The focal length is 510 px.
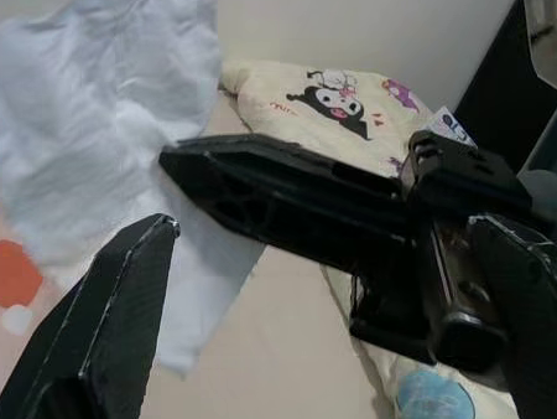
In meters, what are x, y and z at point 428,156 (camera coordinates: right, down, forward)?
(0.043, -0.015, 0.144)

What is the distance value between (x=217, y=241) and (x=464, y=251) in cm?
7.3

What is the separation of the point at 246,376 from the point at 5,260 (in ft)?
0.90

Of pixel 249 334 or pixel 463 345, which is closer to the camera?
pixel 463 345

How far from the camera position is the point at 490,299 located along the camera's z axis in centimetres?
10.2

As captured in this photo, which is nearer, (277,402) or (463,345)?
(463,345)

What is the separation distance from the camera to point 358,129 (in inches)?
43.63

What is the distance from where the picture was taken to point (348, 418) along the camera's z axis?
1.871 feet

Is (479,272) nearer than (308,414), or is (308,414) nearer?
(479,272)

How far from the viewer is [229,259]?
0.16 m

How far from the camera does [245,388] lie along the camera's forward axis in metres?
0.55

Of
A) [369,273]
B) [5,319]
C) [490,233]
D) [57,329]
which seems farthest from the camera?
[5,319]

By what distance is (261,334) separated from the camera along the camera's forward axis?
0.61 m

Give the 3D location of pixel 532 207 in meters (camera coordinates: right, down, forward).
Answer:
(0.069, -0.001, 0.138)

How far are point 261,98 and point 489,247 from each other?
0.95 m

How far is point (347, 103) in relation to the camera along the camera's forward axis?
1159mm

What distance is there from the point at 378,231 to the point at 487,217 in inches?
1.60

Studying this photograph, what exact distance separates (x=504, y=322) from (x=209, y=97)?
106 mm

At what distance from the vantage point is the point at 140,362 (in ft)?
0.27

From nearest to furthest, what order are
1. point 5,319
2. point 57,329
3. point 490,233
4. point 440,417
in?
point 57,329, point 490,233, point 5,319, point 440,417

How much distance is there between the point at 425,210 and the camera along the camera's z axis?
5.32 inches

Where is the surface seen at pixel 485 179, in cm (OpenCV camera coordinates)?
(5.6, -0.8, 13.6)

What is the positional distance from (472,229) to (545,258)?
18 millimetres
